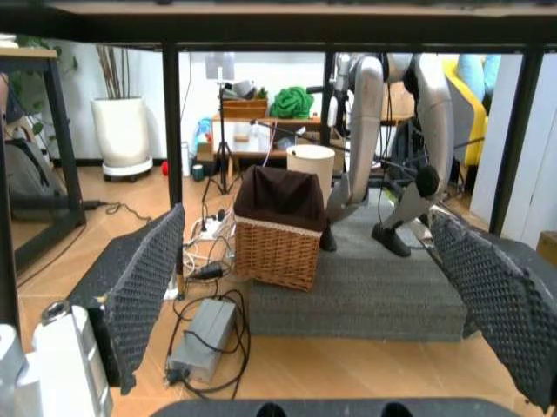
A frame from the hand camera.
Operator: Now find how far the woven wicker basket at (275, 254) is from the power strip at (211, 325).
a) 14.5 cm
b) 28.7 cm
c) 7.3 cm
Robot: b) 28.7 cm
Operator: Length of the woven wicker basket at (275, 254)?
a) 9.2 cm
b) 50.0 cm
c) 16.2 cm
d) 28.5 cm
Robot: d) 28.5 cm
